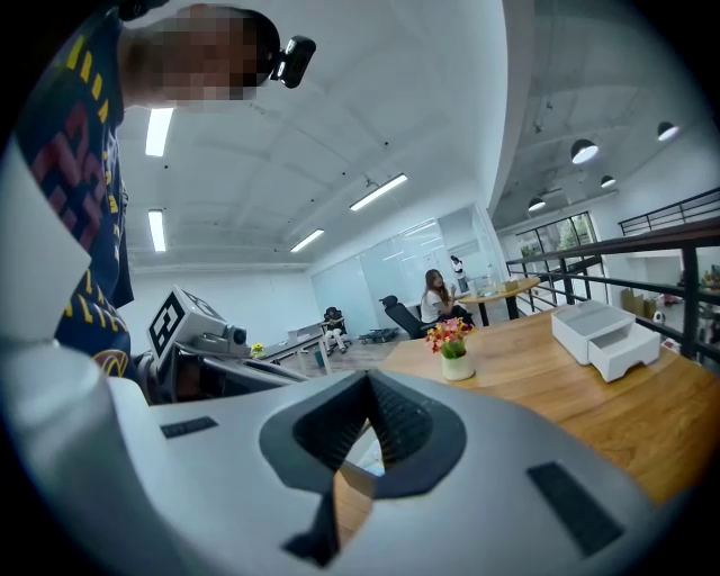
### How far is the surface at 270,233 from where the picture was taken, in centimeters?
412.7 cm

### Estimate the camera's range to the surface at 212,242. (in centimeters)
314.0 cm

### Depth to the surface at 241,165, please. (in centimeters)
199.8 cm

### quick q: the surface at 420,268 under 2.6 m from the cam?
no

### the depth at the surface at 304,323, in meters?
4.568 m

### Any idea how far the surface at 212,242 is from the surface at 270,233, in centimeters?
148.9 cm

